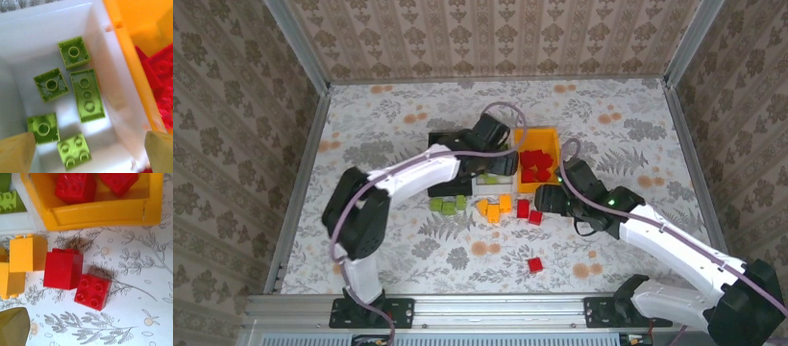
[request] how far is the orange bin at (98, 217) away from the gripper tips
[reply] 11.2 cm
